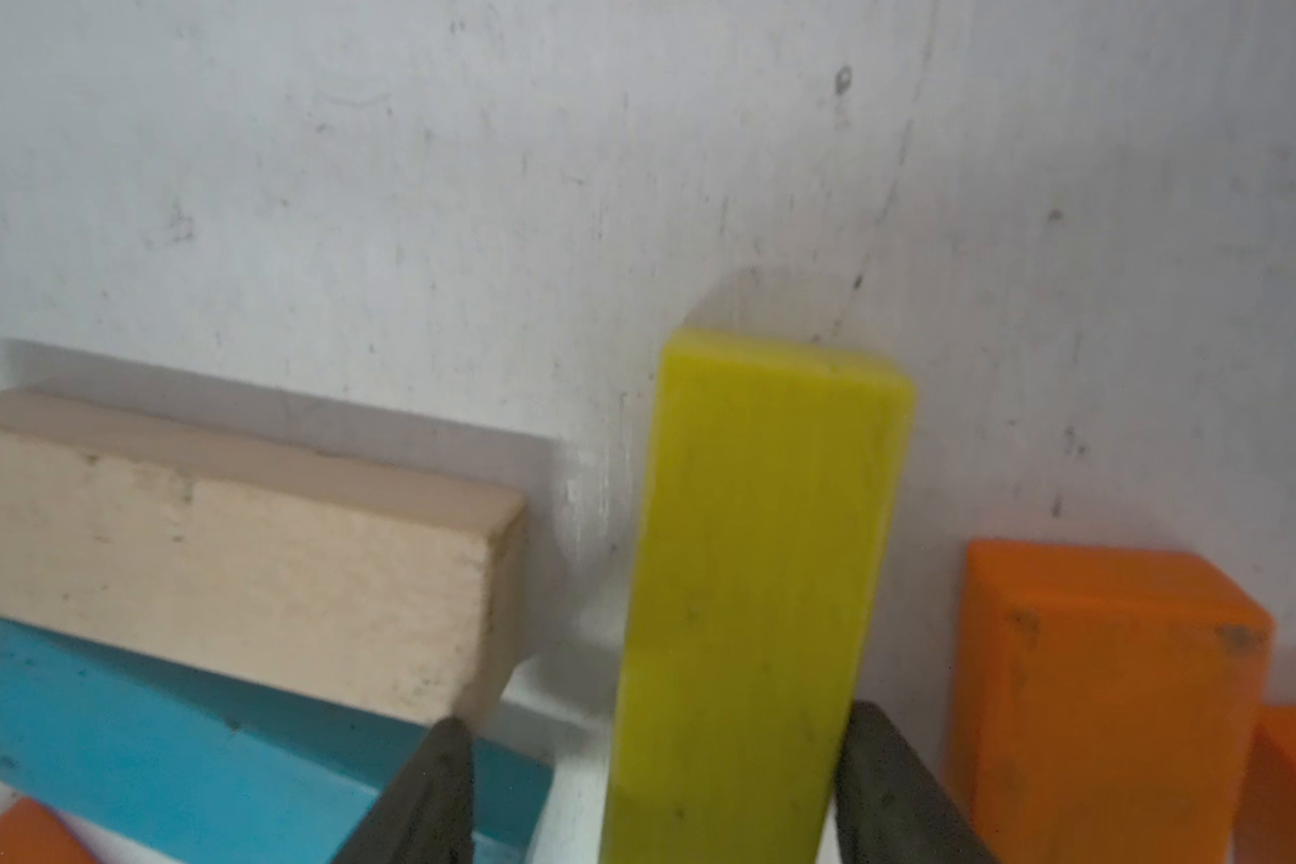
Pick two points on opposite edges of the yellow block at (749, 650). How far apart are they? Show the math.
True size ≈ 2.8 cm
Edge pixels: (623, 634), (859, 665)
Size in pixels = √((859 - 623)² + (665 - 634)²) = 238 px
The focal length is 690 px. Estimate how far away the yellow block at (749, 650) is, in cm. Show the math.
Distance from the camera = focal length × true size / size in pixels = 690 × 2.8 / 238 = 8.1 cm
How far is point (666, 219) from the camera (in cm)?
8.7
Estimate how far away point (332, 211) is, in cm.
9.4
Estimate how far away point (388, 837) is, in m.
0.071
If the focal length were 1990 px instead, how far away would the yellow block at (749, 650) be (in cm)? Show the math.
Distance from the camera = focal length × true size / size in pixels = 1990 × 2.8 / 238 = 23.4 cm
